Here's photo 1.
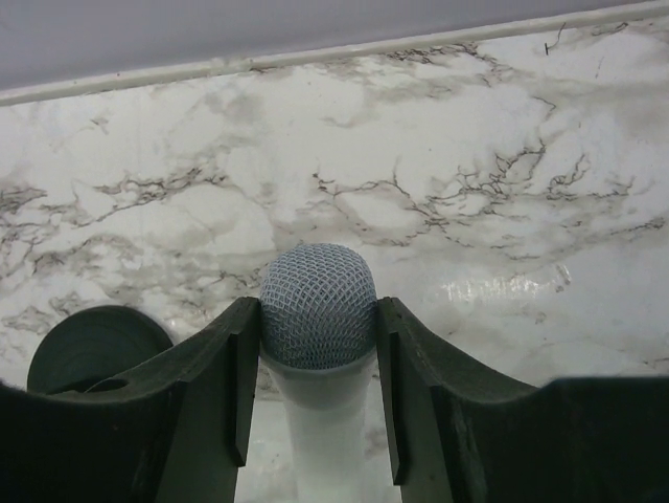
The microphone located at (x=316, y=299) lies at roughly 5 inches from the camera.
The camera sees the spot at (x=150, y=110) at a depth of 12 inches.
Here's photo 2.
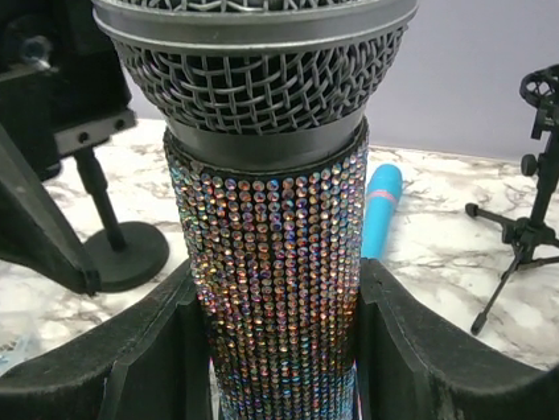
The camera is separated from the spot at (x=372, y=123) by 31 inches.
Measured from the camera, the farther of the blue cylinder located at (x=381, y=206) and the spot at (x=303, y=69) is the blue cylinder located at (x=381, y=206).
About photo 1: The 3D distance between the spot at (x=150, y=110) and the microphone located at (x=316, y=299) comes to 9 inches.
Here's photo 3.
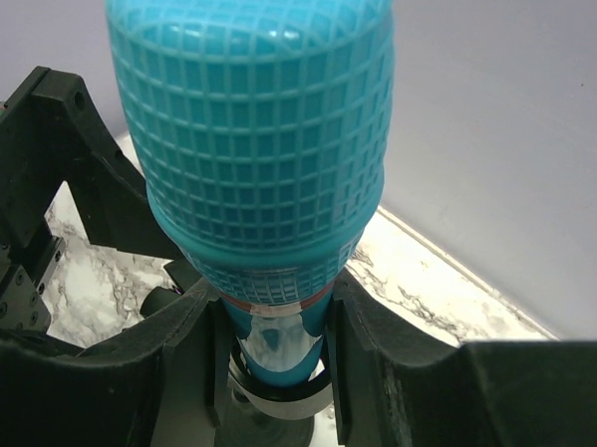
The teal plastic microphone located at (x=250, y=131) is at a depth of 2 inches.
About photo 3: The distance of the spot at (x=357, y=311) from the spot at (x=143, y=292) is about 18 inches.
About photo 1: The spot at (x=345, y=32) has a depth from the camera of 11 inches.
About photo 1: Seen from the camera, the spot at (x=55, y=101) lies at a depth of 12 inches.
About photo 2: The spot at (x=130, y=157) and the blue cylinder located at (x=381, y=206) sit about 16 inches from each other.
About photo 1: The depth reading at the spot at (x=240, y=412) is 4 inches.
